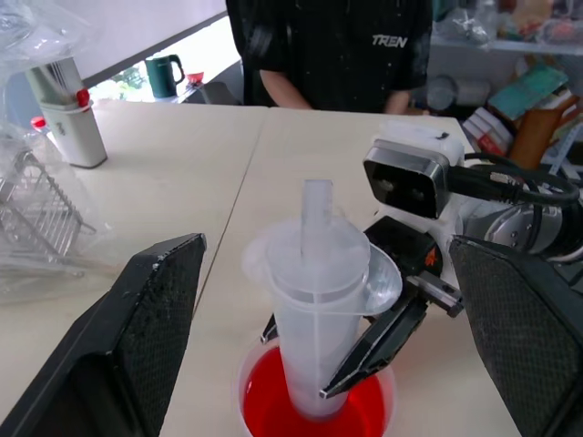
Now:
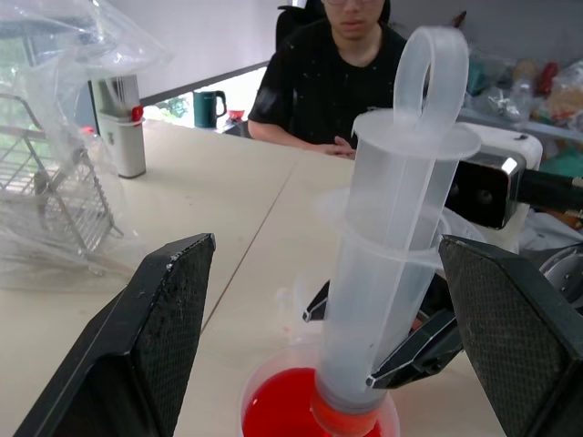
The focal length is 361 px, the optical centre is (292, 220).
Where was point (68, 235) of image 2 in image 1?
[34, 243]
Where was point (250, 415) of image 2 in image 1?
[250, 396]
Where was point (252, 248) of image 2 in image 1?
[231, 220]
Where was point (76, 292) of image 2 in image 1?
[58, 298]
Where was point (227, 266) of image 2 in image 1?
[208, 244]
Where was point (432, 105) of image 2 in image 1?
moved
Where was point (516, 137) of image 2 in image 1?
moved
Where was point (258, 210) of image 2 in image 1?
[231, 180]
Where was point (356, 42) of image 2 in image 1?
out of view
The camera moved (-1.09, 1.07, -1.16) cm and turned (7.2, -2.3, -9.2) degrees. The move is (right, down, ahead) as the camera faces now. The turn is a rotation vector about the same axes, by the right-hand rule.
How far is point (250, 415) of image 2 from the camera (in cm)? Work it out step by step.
Same point in image 1: (250, 396)
Lens distortion: small
Corrected for the turn = (250, 396) rotated by (-7.2, 2.3, 9.2) degrees = (229, 446)
Shift in y = 446 - 415 = 31 px
Pixels from centre = 446 - 220 = 226 px
Depth = (focal length * move down - pixels from centre * move ahead) / shift = (361 * 1.07 - 226 * (-1.16)) / 31 = (386.27 - (-262.16)) / 31 = 648.43 / 31 = 20.9 cm
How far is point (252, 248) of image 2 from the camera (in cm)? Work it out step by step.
Same point in image 1: (231, 220)
Lens distortion: small
Corrected for the turn = (231, 220) rotated by (-7.2, 2.3, 9.2) degrees = (243, 257)
Shift in x = 243 - 252 = -9 px, too small to triangulate
Estimated depth: about 47.3 cm
